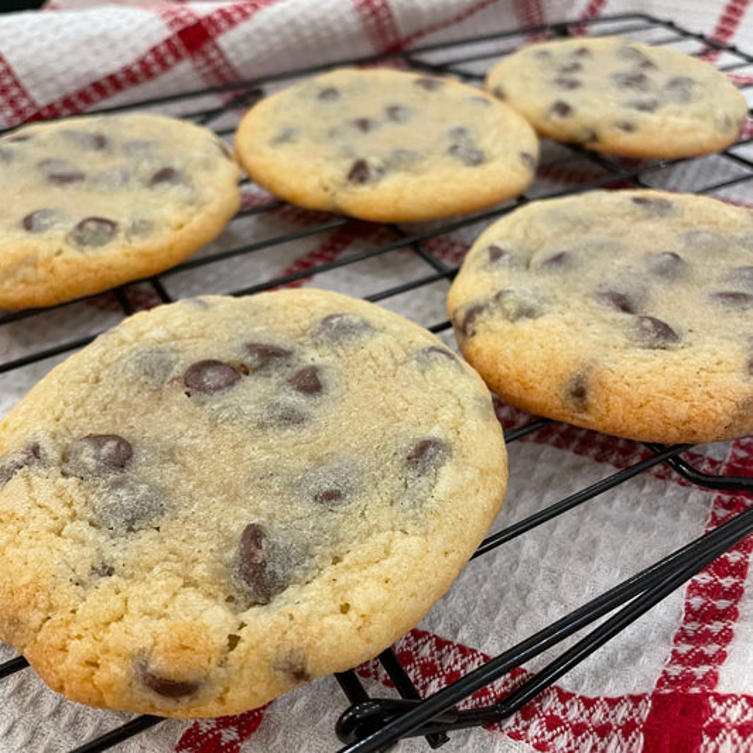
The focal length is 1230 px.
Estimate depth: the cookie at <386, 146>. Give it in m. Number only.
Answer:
0.275
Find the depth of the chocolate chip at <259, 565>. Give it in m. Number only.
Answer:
0.180
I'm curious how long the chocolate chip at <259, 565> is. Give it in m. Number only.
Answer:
0.012
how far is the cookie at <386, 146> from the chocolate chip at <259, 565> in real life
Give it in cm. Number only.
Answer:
12.5
